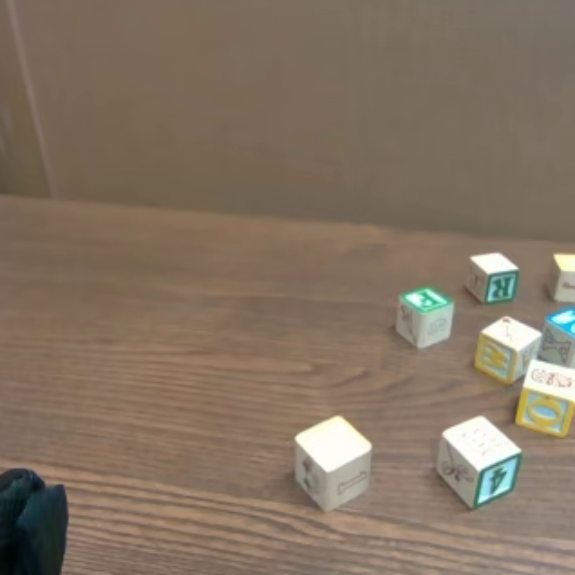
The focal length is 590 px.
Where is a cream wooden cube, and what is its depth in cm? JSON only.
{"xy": [335, 451], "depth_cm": 29.5}
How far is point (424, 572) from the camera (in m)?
0.270
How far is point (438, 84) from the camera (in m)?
0.553
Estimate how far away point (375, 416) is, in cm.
36.2
